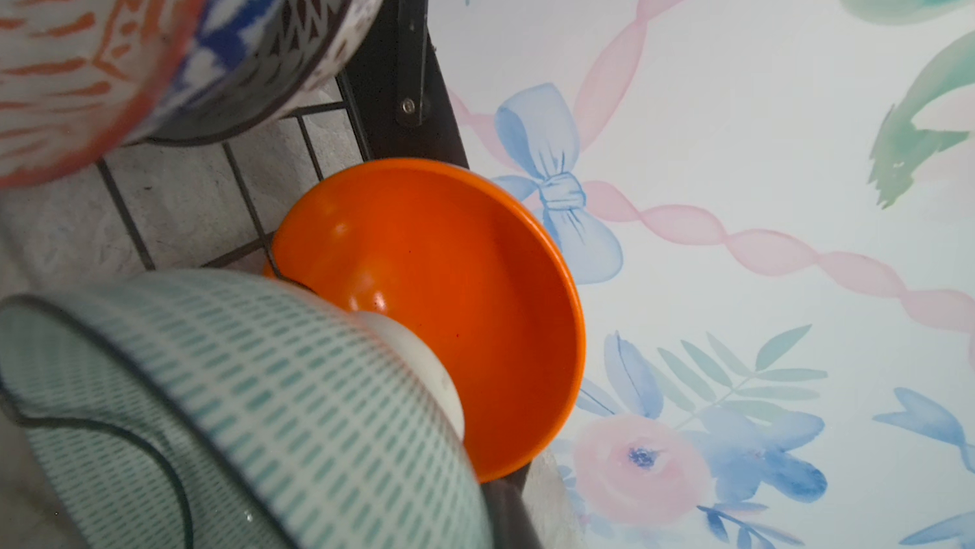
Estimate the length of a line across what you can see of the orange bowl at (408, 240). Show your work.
Real span ~ 10.3 cm
Edges: (339, 173), (569, 414)
Span in the image = sqrt((569 - 339)**2 + (414 - 173)**2) = 333 px
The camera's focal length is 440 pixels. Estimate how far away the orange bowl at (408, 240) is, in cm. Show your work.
Depth = focal length * real span / span in the image = 440 * 10.3 / 333 = 13.6 cm
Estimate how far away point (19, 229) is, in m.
0.111
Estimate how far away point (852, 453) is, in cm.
33.3
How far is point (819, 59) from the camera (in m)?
0.231
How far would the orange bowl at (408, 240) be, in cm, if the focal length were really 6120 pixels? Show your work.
Depth = focal length * real span / span in the image = 6120 * 10.3 / 333 = 189.3 cm
